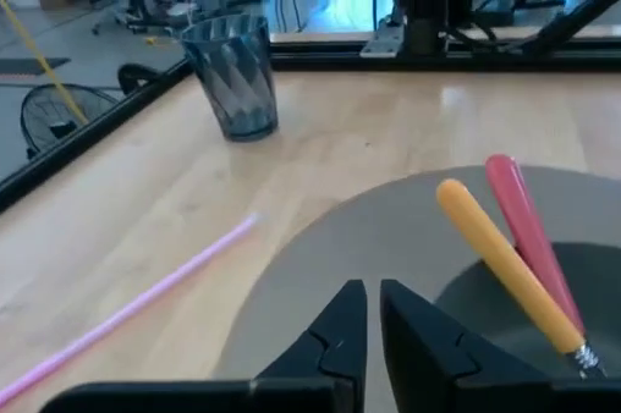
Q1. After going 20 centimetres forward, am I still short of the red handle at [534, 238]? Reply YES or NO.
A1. NO

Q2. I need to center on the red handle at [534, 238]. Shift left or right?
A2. right

